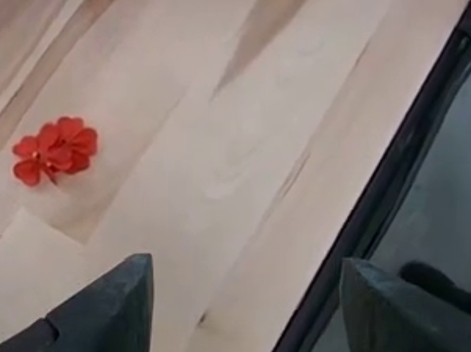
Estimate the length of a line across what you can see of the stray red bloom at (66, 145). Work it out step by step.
Real span ≈ 5.4 cm
Endpoints: (13, 168), (95, 134)
Apparent span = √((95 - 13)² + (168 - 134)²) = 89 px
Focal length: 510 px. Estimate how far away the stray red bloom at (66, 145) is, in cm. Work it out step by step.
Depth = focal length × real span / apparent span = 510 × 5.4 / 89 = 30.9 cm
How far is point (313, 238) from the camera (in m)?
0.345
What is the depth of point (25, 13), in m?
0.322
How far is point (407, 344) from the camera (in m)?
0.080
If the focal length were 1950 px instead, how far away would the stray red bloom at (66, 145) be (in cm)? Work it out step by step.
Depth = focal length × real span / apparent span = 1950 × 5.4 / 89 = 118.3 cm
